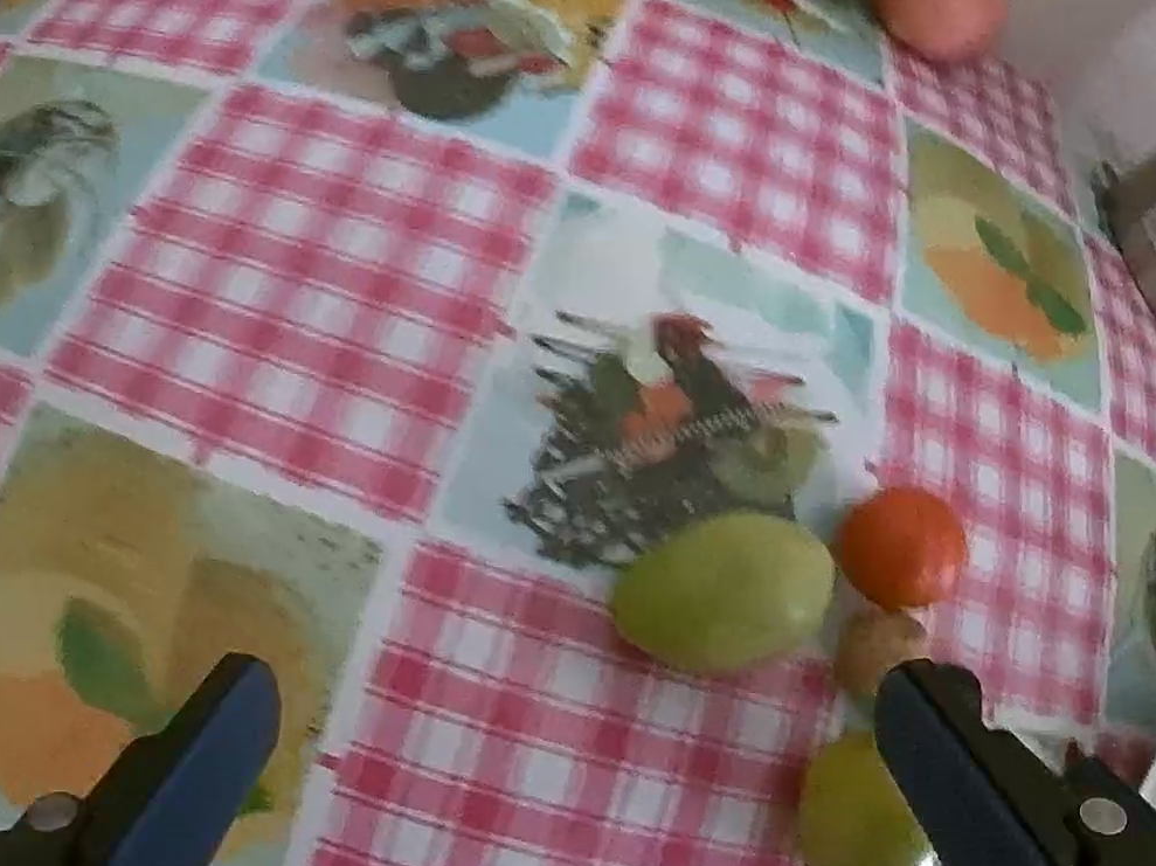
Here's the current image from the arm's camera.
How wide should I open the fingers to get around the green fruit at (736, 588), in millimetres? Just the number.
35

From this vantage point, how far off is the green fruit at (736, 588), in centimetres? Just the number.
15.3

